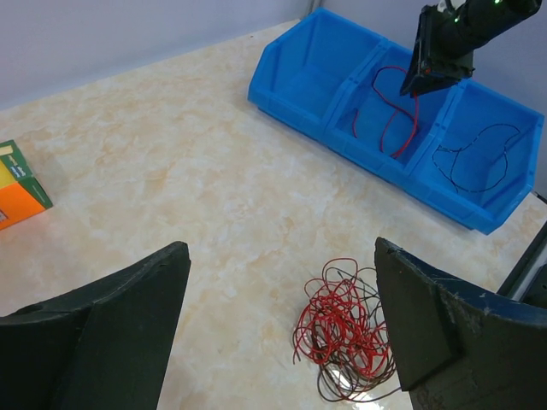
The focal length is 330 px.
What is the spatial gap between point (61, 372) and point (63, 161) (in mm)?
514

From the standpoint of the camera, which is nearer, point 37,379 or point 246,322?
point 37,379

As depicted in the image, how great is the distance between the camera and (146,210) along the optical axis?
468 millimetres

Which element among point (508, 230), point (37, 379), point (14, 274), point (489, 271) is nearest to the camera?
point (37, 379)

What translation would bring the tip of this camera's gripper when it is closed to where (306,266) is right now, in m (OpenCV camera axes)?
(0.038, 0.066, 0.314)

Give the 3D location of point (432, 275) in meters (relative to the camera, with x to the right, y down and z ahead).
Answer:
(0.046, 0.021, 0.100)

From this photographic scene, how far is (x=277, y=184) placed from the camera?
0.534m

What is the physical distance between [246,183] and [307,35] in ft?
1.126

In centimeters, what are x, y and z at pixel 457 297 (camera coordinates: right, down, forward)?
(4.5, 2.3, 8.2)

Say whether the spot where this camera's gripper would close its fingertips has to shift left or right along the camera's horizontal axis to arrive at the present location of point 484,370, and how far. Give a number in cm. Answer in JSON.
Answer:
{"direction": "right", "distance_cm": 4.1}

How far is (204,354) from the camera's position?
380mm

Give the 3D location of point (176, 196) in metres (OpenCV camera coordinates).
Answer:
(-0.149, -0.013, 0.489)

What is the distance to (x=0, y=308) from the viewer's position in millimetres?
370

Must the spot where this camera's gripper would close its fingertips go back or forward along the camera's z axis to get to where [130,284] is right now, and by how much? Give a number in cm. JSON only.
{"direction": "back", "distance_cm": 5.5}

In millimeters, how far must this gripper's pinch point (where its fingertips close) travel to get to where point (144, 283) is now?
63

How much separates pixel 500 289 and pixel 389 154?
0.281 m

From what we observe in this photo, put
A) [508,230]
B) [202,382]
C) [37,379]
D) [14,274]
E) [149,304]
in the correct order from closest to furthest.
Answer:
[37,379]
[149,304]
[202,382]
[14,274]
[508,230]

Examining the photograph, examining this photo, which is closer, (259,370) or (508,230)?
(259,370)

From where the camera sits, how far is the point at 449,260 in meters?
0.510

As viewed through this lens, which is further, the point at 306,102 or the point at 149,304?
the point at 306,102

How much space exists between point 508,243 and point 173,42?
28.33 inches

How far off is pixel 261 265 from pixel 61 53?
477mm

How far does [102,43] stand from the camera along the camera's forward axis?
0.576m

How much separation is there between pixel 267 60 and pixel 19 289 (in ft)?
1.567

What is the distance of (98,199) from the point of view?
465 mm

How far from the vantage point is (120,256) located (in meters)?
0.425

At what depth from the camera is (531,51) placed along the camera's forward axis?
58.7 cm
